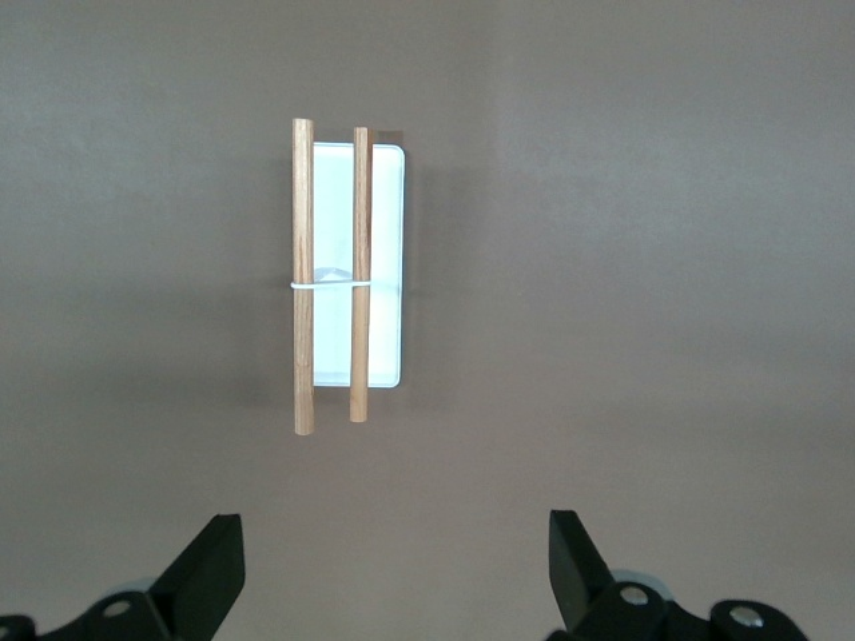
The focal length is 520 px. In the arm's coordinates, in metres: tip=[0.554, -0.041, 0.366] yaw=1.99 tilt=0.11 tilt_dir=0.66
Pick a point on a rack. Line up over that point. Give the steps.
Rack: pixel (334, 266)
Going straight down, the gripper lands at: (411, 317)
Offset right in the picture: about -0.073 m
Offset up in the picture: about 0.054 m
Picture right, in the arm's axes = (cos(yaw), sin(yaw)) = (cos(1.99), sin(1.99)) = (-0.407, 0.913)
Picture up, in the arm's axes = (-sin(yaw), cos(yaw)) = (-0.913, -0.407)
Move = offset right * picture right + offset up * picture up = -0.073 * (-0.407, 0.913) + 0.054 * (-0.913, -0.407) = (-0.020, -0.089) m
New position = tip + move = (0.554, -0.041) + (-0.020, -0.089) = (0.534, -0.130) m
Distance to move = sqrt((-0.020)^2 + (-0.089)^2) = 0.091 m
Lined up before the move (within 0.02 m)? 0.091 >= 0.02, so no
